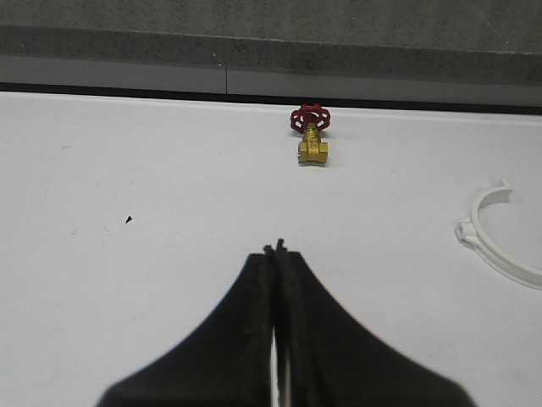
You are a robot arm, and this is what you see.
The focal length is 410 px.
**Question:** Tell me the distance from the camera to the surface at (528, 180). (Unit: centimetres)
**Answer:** That's 50.8 centimeters.

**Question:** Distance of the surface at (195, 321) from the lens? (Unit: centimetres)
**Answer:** 35.2 centimeters, roughly.

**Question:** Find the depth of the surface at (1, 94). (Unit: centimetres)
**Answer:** 58.3 centimeters, roughly.

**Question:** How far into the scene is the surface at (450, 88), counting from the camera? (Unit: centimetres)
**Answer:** I'd estimate 58.5 centimeters.

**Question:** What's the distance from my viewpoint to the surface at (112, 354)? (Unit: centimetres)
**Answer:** Around 32.9 centimeters.

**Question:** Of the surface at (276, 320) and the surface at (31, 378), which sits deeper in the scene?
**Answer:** The surface at (31, 378) is deeper.

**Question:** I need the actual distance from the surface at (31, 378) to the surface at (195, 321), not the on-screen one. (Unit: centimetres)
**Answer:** approx 12.5 centimeters

